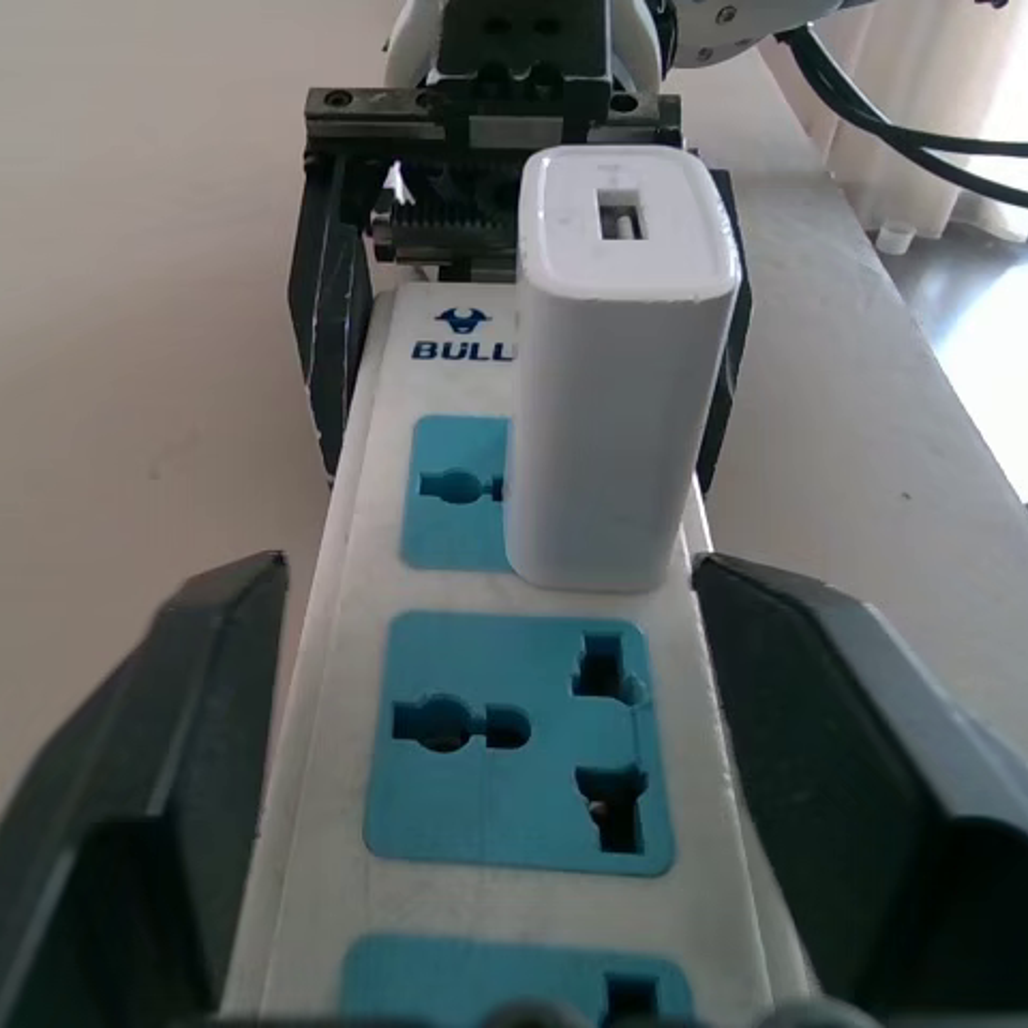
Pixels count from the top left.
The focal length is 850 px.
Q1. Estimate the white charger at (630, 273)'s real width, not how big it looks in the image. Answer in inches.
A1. About 0.8 inches.

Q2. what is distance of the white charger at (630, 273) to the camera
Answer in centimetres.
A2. Maybe 8.4 centimetres.

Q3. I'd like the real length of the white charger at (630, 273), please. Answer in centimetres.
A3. Estimated 5.3 centimetres.

